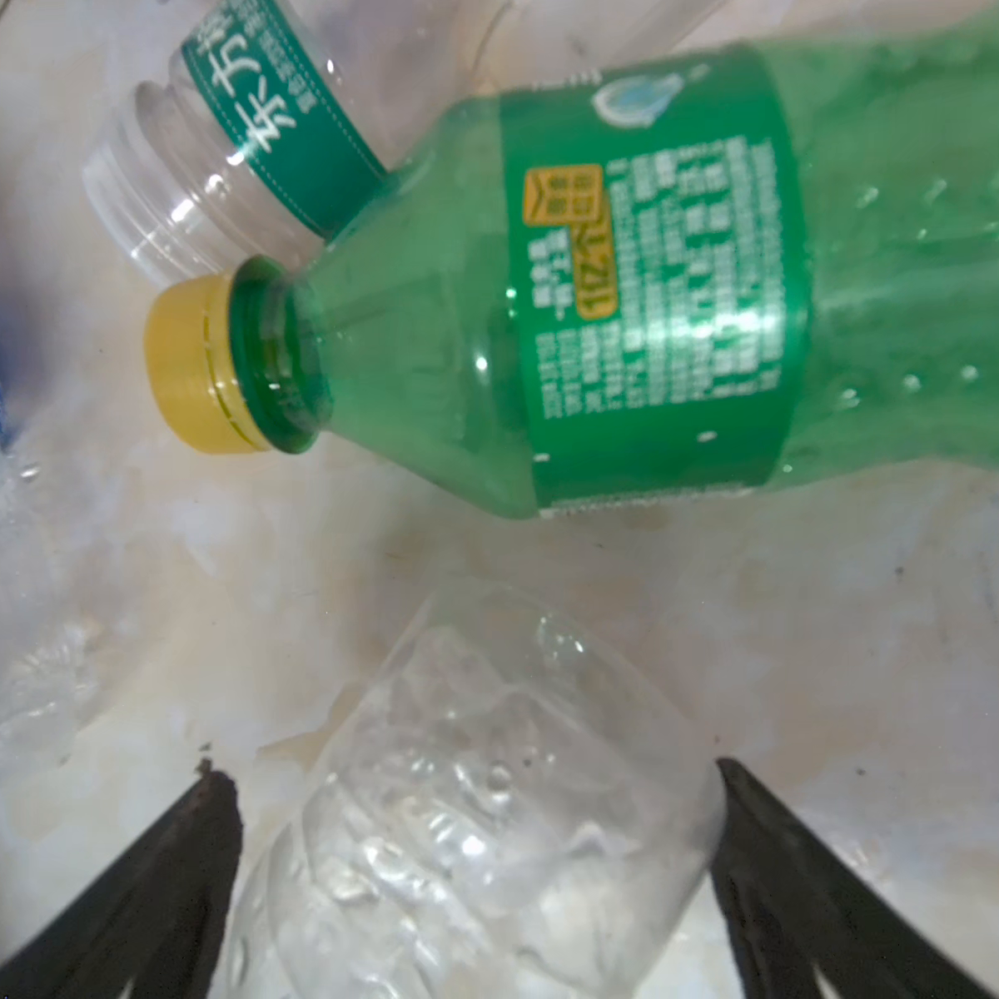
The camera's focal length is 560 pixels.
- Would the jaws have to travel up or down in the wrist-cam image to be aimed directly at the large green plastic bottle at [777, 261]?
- up
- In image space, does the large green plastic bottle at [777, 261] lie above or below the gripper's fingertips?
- above
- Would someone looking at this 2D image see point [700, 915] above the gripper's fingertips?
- no
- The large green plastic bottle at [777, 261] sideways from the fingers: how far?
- right by 0.035 m
